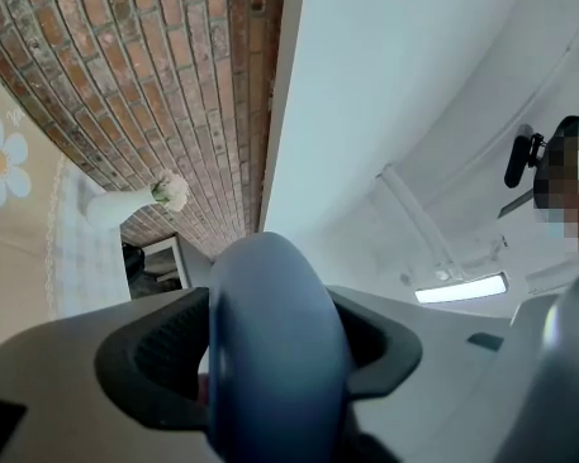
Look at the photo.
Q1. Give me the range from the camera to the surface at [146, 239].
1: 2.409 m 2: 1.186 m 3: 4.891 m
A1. 2: 1.186 m

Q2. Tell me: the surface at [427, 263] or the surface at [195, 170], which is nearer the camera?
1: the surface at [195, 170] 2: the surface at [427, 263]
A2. 1: the surface at [195, 170]

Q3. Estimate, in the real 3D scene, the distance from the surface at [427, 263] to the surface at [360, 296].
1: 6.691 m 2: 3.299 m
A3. 2: 3.299 m

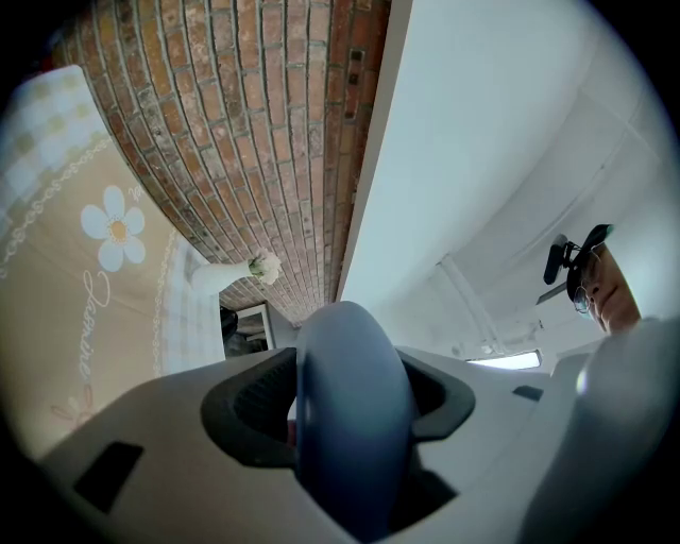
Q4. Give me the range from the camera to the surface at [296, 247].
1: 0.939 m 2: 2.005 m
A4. 1: 0.939 m

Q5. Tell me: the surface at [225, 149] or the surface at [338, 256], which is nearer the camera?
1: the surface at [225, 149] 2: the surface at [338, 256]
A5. 1: the surface at [225, 149]

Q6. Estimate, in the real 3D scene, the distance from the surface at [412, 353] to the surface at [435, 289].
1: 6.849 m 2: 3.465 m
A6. 2: 3.465 m

